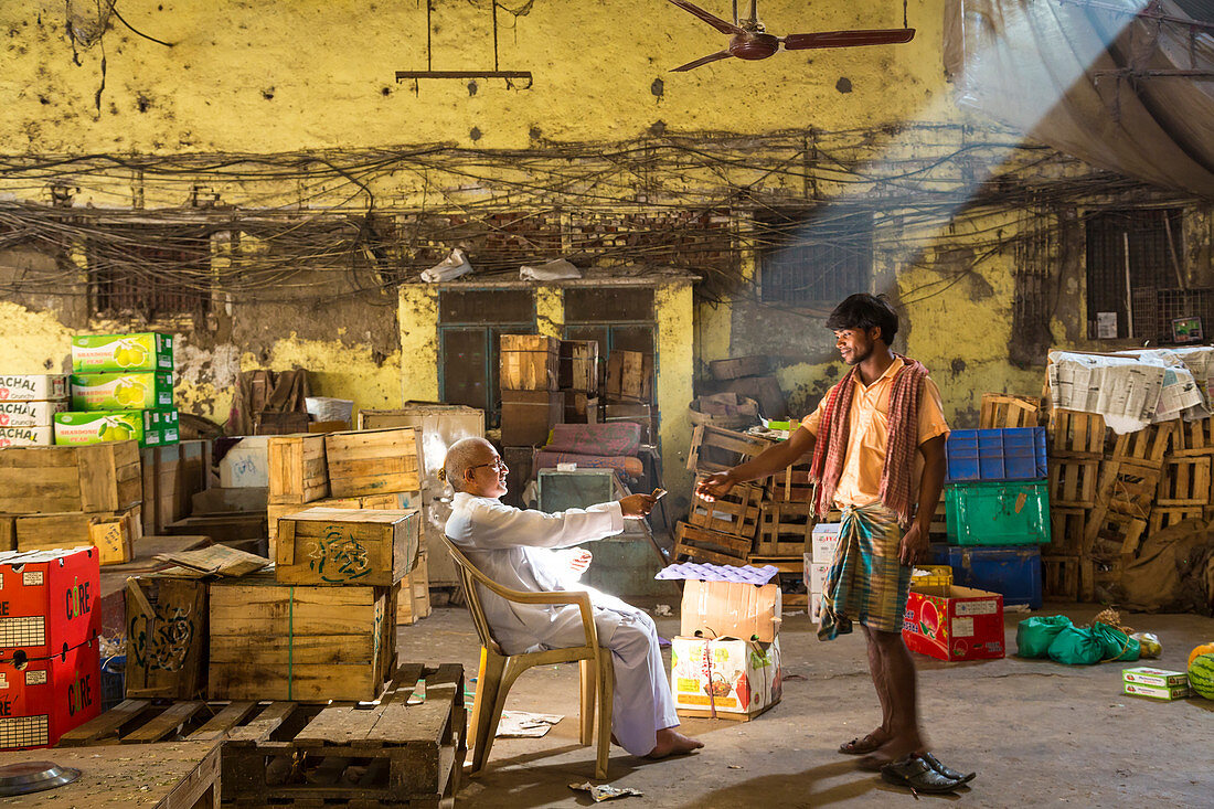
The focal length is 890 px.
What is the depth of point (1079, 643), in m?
5.418
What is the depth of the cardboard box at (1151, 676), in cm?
471.1
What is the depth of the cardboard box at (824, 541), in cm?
676.6
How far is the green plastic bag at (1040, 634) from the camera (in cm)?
559.4
